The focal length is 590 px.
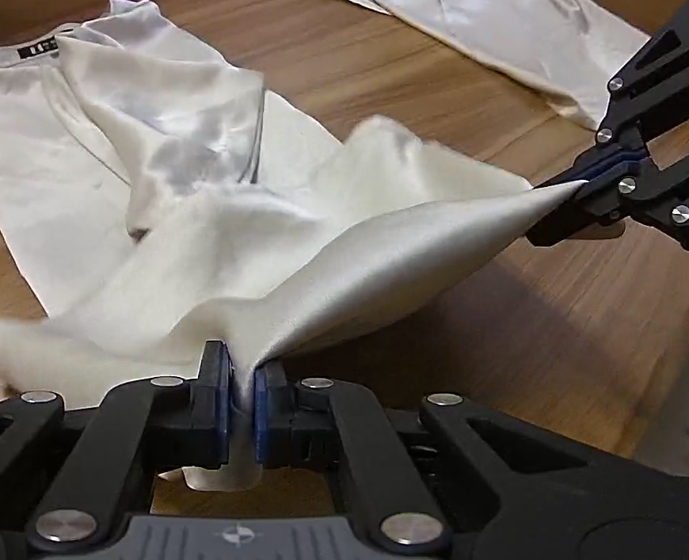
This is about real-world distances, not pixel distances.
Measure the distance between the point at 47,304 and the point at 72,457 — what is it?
23.6cm

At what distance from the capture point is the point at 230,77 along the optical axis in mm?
415

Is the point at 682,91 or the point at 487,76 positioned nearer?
the point at 682,91

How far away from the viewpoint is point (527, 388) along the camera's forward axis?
0.302 meters

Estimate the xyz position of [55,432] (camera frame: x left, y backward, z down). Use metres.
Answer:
(0.045, -0.084, 0.025)

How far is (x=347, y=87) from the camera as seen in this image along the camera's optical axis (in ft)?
1.511

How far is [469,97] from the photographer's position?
48.2 cm

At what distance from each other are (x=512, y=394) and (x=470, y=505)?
0.233 meters

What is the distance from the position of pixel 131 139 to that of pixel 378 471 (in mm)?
324

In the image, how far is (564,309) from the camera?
13.55 inches

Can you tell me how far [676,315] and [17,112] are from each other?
485 millimetres

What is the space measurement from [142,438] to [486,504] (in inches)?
1.94

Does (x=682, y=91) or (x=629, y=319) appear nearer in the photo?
(x=682, y=91)

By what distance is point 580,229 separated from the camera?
0.242m

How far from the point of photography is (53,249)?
0.301m

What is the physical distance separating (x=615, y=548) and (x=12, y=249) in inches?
12.79

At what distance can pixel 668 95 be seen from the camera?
0.209m

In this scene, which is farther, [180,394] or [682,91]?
[682,91]

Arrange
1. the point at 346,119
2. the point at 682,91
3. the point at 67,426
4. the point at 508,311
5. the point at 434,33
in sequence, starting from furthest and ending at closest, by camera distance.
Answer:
1. the point at 434,33
2. the point at 346,119
3. the point at 508,311
4. the point at 682,91
5. the point at 67,426

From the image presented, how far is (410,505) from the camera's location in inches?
2.71

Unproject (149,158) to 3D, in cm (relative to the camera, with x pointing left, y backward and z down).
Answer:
(11.5, -33.3, -7.2)

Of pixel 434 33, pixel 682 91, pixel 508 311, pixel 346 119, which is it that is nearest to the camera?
pixel 682 91

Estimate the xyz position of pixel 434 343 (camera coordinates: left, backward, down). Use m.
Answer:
(-0.048, -0.312, 0.034)
